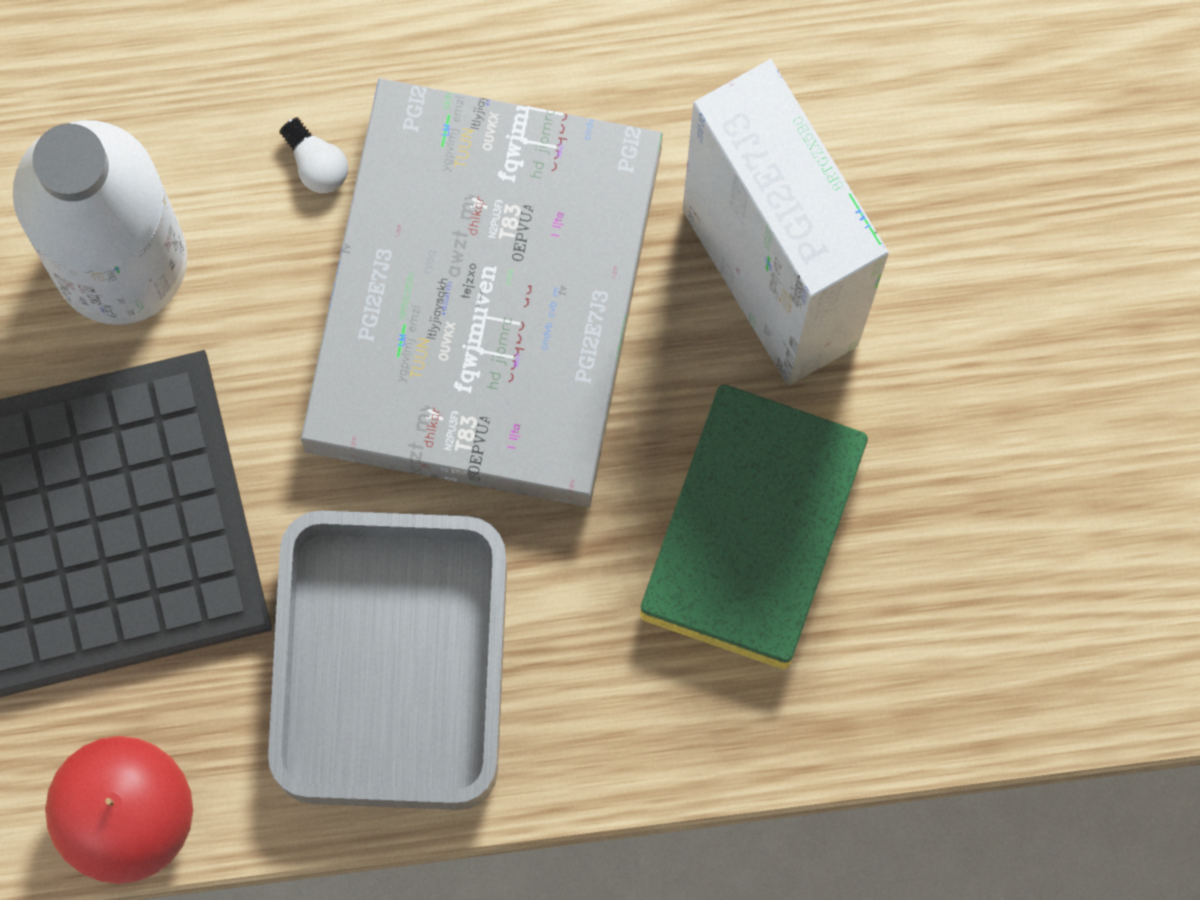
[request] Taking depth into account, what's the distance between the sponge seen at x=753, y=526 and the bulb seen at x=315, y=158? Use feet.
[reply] approx. 0.9 feet
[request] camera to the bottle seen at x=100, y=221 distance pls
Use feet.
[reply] approx. 5.3 feet
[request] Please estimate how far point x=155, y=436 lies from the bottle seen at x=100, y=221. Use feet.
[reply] approx. 0.5 feet
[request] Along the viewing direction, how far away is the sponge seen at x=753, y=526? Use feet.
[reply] approx. 5.6 feet
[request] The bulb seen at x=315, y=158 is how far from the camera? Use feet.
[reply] approx. 5.7 feet
